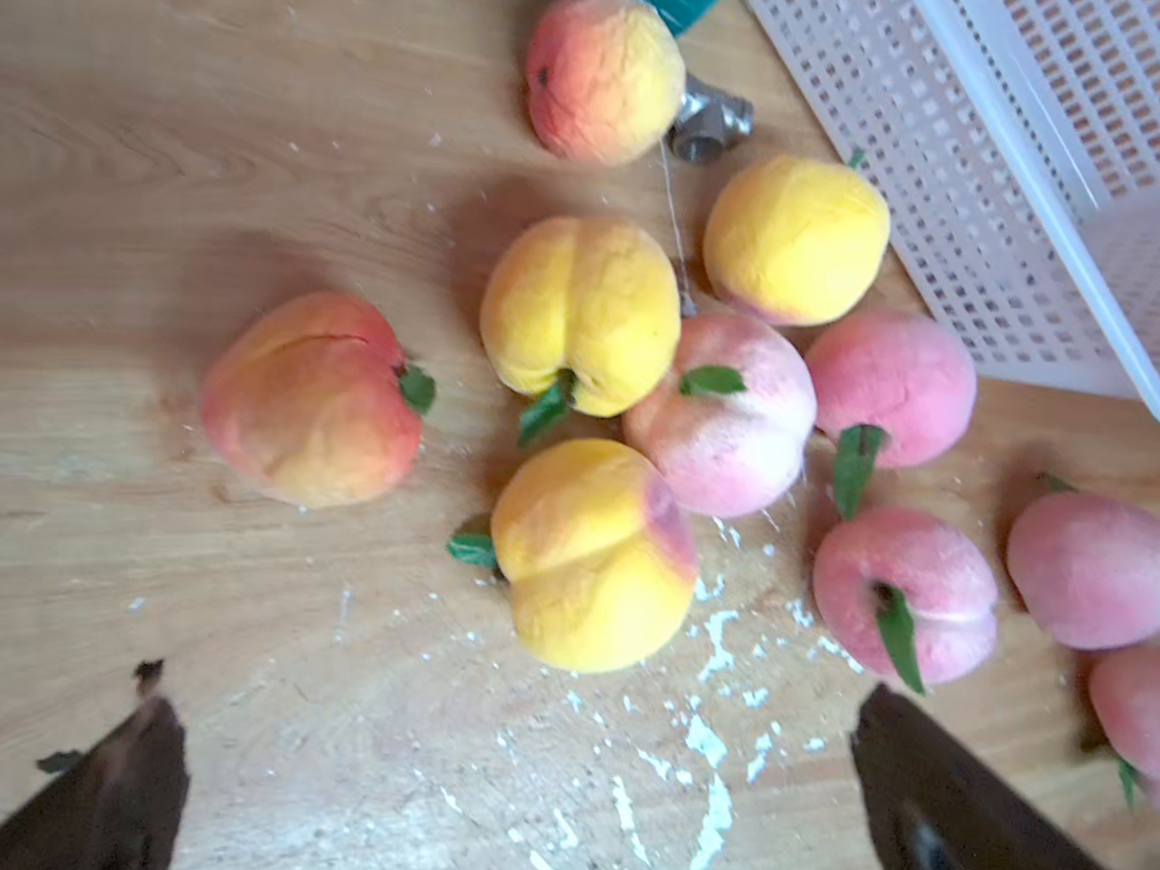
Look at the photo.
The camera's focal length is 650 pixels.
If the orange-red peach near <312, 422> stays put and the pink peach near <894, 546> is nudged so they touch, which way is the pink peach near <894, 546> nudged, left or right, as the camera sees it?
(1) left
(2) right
1
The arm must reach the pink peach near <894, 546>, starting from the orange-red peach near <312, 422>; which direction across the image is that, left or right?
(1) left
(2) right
2
